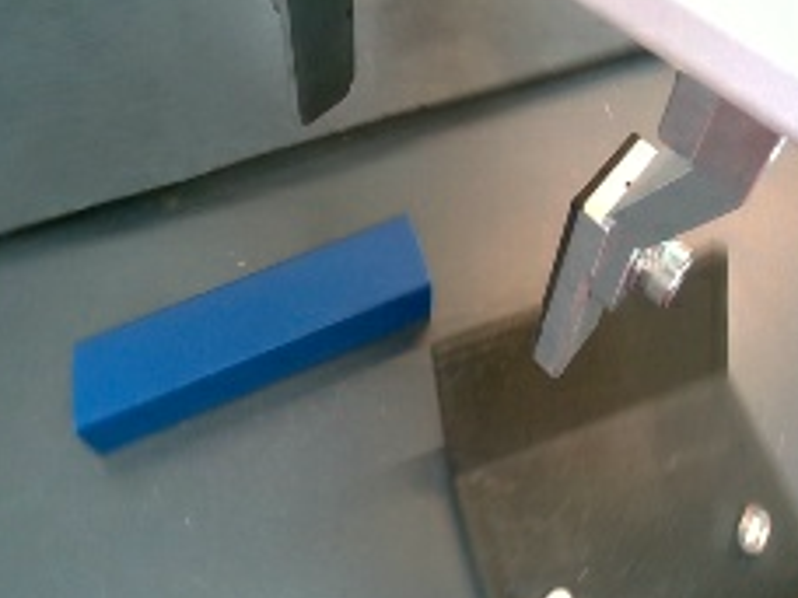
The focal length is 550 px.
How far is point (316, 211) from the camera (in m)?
0.28
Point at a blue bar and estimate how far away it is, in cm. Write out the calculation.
Pixel: (148, 375)
Opposite edges: (75, 405), (420, 261)
Size in pixels = √((420 - 75)² + (405 - 261)²) = 374 px
Actual size ≈ 14.6 cm
Depth = focal length · actual size / size in pixels = 550 · 14.6 / 374 = 21.5 cm
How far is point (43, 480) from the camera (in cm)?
22.2
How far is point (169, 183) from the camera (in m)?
0.28
